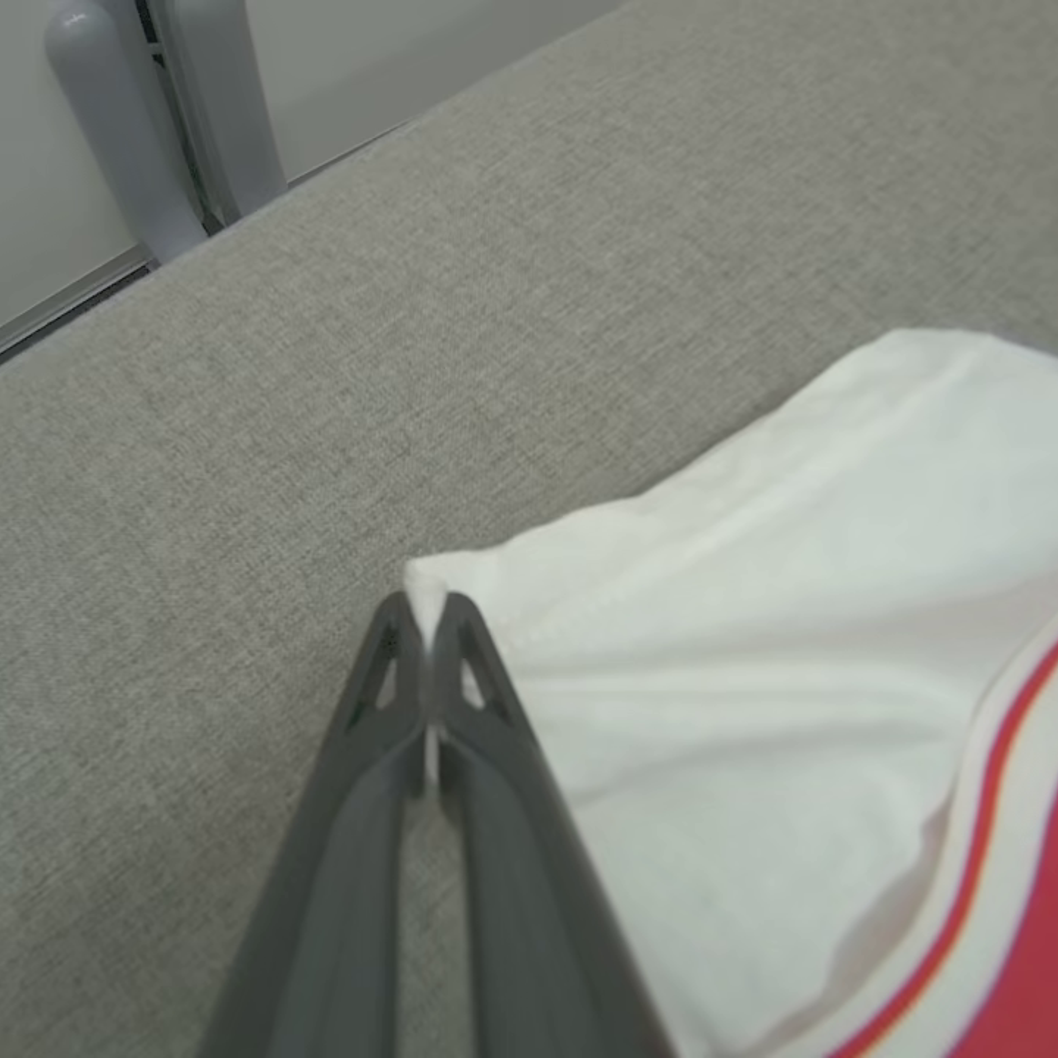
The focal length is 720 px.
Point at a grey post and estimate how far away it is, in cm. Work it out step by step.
Location: (124, 132)
Opposite edges: (88, 143), (163, 107)
Size in pixels = √((163 - 88)² + (143 - 107)²) = 83 px
Real size ≈ 5.0 cm
Depth = focal length · real size / size in pixels = 720 · 5.0 / 83 = 43.4 cm
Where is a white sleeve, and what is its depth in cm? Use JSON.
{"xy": [800, 589], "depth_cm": 14.1}
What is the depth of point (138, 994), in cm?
11.7
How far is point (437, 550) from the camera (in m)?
0.15
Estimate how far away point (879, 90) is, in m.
0.21
